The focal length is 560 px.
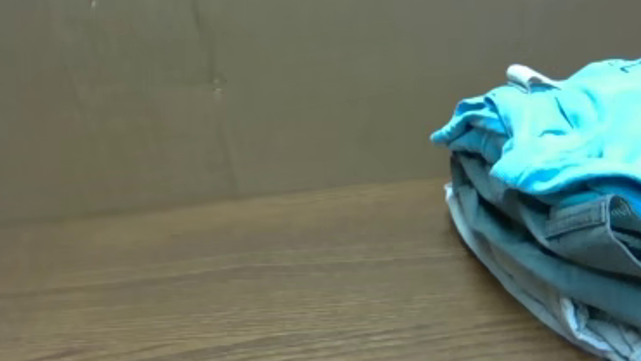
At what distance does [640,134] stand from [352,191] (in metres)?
0.298

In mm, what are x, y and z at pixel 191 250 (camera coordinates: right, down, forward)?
(-127, 69, 540)

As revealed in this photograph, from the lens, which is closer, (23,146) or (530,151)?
(530,151)

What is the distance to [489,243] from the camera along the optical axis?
1.434 ft

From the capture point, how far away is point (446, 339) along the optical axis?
0.382 meters

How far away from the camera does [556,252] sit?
1.142ft

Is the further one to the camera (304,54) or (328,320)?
(304,54)

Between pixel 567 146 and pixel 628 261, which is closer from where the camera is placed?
pixel 628 261

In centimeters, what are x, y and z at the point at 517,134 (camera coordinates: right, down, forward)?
(12.4, -2.9, 36.9)

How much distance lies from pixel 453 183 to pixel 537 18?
0.198 meters

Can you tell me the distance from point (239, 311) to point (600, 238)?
0.848 ft

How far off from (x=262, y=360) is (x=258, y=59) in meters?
0.314

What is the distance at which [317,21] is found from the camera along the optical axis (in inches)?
22.16

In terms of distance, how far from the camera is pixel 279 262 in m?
0.500

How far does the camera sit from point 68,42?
1.846 feet

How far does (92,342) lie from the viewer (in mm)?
420

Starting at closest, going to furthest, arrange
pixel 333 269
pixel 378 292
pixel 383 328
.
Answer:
1. pixel 383 328
2. pixel 378 292
3. pixel 333 269

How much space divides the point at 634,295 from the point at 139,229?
46.3 centimetres

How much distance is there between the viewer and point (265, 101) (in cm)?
59.5

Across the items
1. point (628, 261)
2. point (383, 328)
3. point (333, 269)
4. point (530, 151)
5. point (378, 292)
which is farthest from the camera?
point (333, 269)

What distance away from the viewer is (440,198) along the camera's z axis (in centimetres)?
58.0

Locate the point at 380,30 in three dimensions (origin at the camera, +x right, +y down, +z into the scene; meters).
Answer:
(0.058, -0.147, 0.568)

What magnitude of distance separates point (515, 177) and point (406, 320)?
0.130 metres
